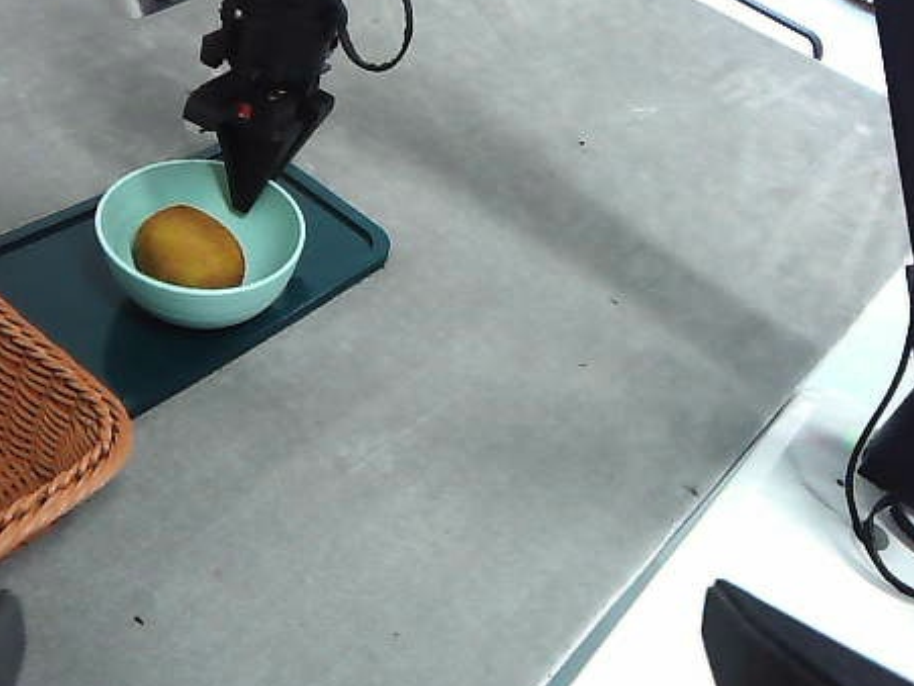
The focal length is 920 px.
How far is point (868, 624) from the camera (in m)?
0.49
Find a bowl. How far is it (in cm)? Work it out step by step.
Pixel: (267, 231)
Edges: (100, 205), (288, 279)
Size in the image = sqrt((288 - 100)^2 + (279 - 205)^2) = 202 px
Real size ≈ 11.9 cm
Depth = focal length * real size / size in the image = 920 * 11.9 / 202 = 54.2 cm
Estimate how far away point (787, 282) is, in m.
0.69
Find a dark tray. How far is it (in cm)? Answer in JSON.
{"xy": [43, 266], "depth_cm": 57.1}
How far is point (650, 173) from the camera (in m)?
0.76
